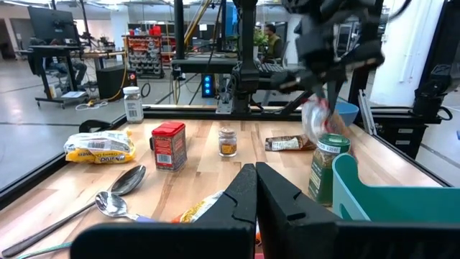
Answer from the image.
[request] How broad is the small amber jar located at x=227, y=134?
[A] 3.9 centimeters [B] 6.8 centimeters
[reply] A
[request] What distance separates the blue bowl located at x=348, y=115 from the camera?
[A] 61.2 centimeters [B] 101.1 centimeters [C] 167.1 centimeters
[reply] A
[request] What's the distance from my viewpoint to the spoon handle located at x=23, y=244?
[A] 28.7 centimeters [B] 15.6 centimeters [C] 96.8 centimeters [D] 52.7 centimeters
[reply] A
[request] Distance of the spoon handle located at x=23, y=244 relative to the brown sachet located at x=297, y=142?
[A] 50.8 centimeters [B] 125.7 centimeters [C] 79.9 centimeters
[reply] A
